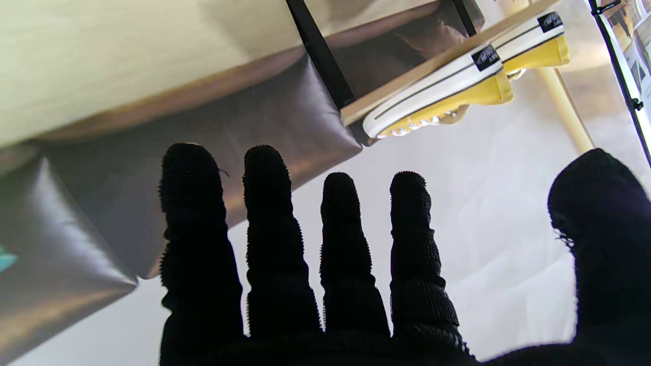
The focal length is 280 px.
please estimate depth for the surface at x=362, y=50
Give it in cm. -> about 53.8 centimeters
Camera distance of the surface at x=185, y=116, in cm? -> about 41.4 centimeters
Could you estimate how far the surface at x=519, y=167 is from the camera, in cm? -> about 67.5 centimeters
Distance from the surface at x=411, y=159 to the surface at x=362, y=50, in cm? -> about 23.3 centimeters
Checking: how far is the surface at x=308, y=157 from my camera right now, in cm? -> about 48.7 centimeters
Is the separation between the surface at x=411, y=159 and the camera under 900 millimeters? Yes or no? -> yes
